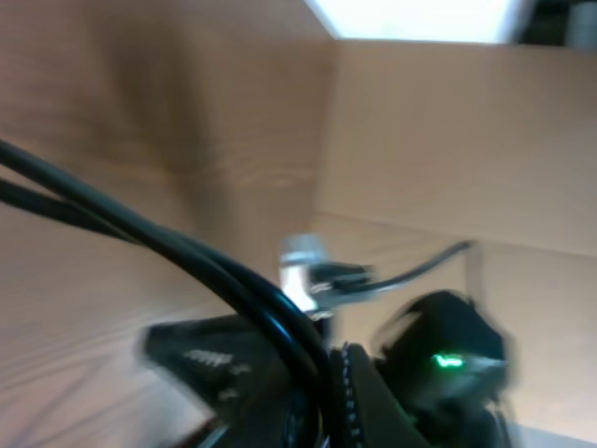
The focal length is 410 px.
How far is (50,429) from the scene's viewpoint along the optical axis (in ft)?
1.251

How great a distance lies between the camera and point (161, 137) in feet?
1.484

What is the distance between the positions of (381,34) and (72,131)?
742 mm

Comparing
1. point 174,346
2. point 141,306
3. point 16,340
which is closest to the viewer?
point 174,346

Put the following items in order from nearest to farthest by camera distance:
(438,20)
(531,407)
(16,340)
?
(16,340), (438,20), (531,407)

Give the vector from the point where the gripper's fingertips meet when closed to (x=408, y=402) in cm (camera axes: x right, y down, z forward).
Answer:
(6.5, 7.9, 15.5)

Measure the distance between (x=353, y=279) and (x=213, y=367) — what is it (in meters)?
0.105

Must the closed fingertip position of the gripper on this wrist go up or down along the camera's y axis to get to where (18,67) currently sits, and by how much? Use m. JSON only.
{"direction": "up", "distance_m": 0.147}

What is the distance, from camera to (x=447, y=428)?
0.834 feet

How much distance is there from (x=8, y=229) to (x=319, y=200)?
730mm

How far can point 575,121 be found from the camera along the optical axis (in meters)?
0.787

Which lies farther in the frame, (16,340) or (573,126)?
(573,126)

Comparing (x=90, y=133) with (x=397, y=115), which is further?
(x=397, y=115)

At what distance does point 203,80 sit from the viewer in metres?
0.503

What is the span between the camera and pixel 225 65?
543mm

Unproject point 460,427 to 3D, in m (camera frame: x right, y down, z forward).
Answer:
(0.104, 0.130, 0.251)

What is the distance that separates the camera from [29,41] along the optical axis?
1.008 ft

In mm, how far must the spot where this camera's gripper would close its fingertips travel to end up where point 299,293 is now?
148

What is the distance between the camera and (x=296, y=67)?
0.752 m

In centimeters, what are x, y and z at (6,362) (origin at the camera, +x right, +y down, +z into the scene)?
(-23.2, 11.1, 33.3)

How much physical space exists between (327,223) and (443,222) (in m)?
0.272

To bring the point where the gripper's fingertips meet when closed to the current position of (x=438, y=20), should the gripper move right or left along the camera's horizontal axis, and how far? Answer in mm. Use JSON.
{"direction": "right", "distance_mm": 274}

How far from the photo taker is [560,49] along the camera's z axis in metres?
0.785

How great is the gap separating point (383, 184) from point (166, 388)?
62.4 centimetres

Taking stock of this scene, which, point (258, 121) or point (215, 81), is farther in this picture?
point (258, 121)

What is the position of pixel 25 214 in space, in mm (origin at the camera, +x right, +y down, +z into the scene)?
(-213, -7, 327)

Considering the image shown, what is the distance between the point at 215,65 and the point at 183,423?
500mm
